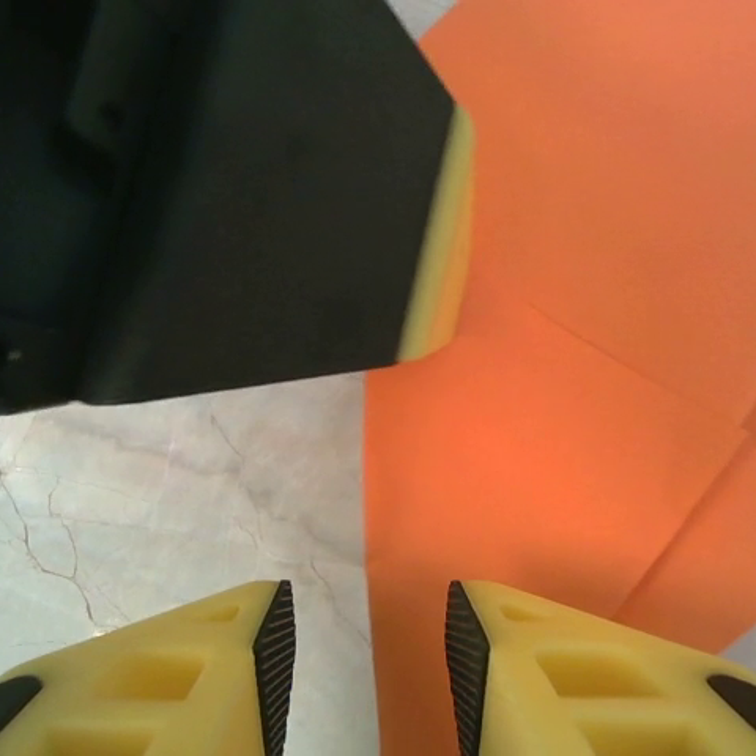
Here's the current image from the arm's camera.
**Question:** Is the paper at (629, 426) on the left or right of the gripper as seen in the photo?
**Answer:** Confirmed: right.

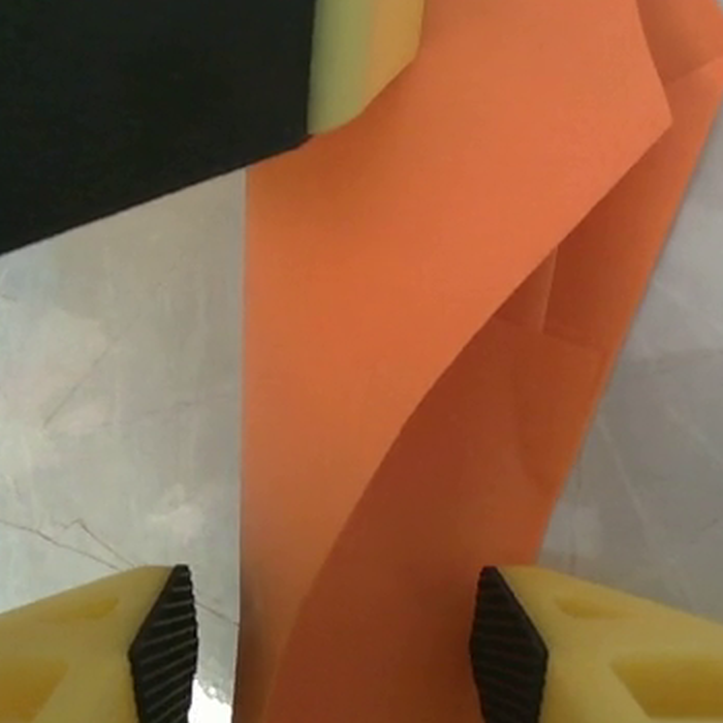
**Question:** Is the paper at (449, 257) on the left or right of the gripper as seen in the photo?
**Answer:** Confirmed: right.

